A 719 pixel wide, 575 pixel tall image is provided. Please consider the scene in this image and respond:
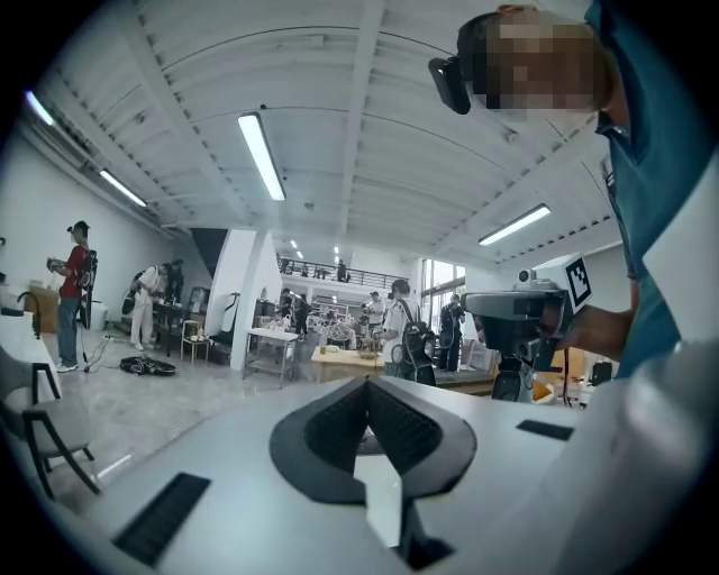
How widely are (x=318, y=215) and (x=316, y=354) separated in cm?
230.4

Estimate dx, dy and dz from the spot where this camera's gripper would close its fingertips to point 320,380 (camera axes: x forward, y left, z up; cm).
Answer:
(153.2, 43.5, -87.2)

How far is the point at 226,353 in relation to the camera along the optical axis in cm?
248.6

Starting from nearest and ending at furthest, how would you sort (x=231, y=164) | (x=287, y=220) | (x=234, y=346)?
1. (x=231, y=164)
2. (x=234, y=346)
3. (x=287, y=220)

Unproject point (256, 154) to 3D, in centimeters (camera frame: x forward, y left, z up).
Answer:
(122.0, 101.2, 133.5)

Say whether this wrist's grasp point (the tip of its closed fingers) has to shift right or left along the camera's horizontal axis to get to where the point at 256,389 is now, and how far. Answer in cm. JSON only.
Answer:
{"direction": "left", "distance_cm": 149.8}

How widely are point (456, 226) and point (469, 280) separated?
8.834 feet

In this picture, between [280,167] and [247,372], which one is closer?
[280,167]

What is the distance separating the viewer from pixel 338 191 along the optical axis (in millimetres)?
2185

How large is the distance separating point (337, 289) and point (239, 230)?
3211mm

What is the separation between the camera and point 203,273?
146.79 inches

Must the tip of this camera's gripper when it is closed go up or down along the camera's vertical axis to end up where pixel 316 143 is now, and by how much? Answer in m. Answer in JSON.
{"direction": "up", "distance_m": 1.628}

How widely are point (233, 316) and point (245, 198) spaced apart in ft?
7.49

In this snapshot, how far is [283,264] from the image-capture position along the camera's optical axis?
5.31 metres

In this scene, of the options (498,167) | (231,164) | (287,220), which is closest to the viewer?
(498,167)

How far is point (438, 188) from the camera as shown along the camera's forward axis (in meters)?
1.85

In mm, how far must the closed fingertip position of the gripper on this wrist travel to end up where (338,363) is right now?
1710

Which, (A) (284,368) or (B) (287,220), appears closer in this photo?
(A) (284,368)

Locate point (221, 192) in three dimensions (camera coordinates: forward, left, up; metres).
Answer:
(1.901, 2.086, 1.493)

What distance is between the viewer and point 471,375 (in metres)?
3.11

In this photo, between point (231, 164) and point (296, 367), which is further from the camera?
point (296, 367)

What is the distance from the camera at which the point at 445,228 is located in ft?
8.84

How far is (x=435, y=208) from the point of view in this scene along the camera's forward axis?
224.5 centimetres

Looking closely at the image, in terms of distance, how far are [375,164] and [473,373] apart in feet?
14.27

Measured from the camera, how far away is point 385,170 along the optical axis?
5.642 ft

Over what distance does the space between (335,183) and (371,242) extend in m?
1.33

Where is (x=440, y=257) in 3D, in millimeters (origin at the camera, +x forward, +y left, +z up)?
(3346, -1670, 724)
